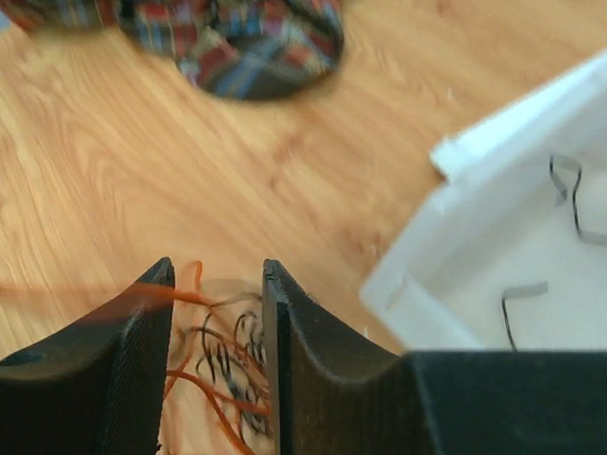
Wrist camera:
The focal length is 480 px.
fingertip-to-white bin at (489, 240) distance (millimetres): 191
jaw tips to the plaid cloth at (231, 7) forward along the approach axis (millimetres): 283
